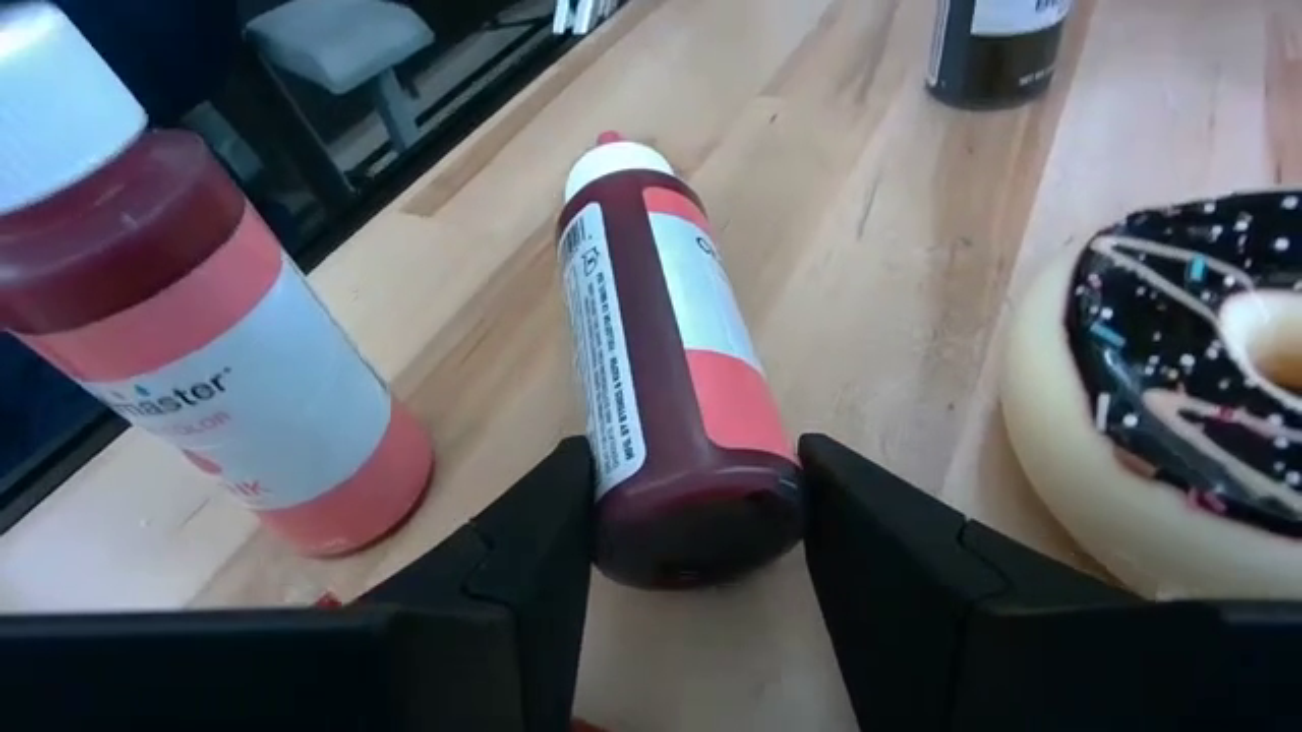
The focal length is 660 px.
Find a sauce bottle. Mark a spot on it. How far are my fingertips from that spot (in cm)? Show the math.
Where the fingertips would meet: pixel (713, 473), depth: about 10.9 cm
Sauce bottle: pixel (698, 474), depth: about 8.3 cm
Ahead = object depth - fingertip depth = 8.3 - 10.9 = -2.6 cm
Right of the fingertips: about -0.4 cm
Down from the fingertips: about -0.4 cm
Distance = sqrt(ahead^2 + right^2 + down^2) = sqrt((-2.6)^2 + (-0.4)^2 + (-0.4)^2) = 2.7 cm
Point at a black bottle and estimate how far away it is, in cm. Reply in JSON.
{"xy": [997, 41], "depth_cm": 17.4}
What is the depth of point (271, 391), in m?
0.101
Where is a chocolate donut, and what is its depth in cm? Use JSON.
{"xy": [1176, 291], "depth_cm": 9.7}
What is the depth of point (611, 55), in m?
0.267
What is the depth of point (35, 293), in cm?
7.9
